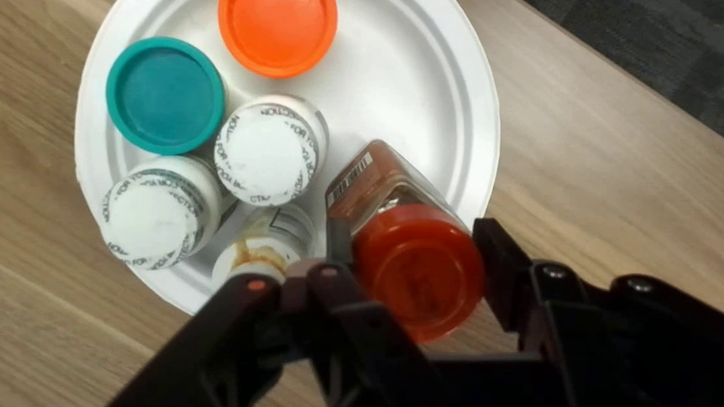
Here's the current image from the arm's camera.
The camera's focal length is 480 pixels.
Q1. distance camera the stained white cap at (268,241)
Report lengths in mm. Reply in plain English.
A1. Relative to the camera, the stained white cap at (268,241) sits at a depth of 202 millimetres.

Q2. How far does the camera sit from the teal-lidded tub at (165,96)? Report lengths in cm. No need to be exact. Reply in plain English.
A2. Along the camera's viewing axis, the teal-lidded tub at (165,96) is 21 centimetres out.

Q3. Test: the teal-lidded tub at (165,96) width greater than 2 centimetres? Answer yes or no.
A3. Yes

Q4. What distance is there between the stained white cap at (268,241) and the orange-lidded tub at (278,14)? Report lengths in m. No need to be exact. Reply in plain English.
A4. A straight line from the stained white cap at (268,241) to the orange-lidded tub at (278,14) would be 0.09 metres long.

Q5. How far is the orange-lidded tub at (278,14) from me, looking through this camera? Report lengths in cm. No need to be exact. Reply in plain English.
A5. The estimated depth of the orange-lidded tub at (278,14) from the camera is 20 centimetres.

